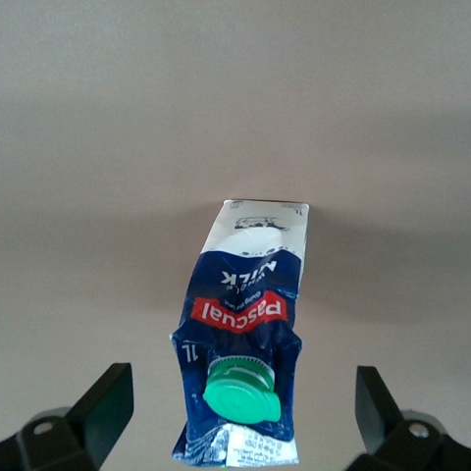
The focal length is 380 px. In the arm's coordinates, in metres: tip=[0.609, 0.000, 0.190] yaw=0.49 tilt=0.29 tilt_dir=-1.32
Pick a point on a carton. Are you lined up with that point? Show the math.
Carton: pixel (246, 304)
Going straight down, the gripper lands at: (248, 375)
Offset right in the picture ~ -0.006 m
Offset up in the picture ~ 0.011 m
Picture right, in the arm's axes = (cos(yaw), sin(yaw)) = (cos(0.49), sin(0.49)) = (0.882, 0.471)
Picture up, in the arm's axes = (-sin(yaw), cos(yaw)) = (-0.471, 0.882)
Move = offset right * picture right + offset up * picture up = -0.006 * (0.882, 0.471) + 0.011 * (-0.471, 0.882) = (-0.010, 0.007) m
New position = tip + move = (0.609, 0.000) + (-0.010, 0.007) = (0.599, 0.007) m
Distance to move = sqrt((-0.010)**2 + 0.007**2) = 0.012 m
Lined up (within 0.02 m)? 0.012 < 0.02, so yes
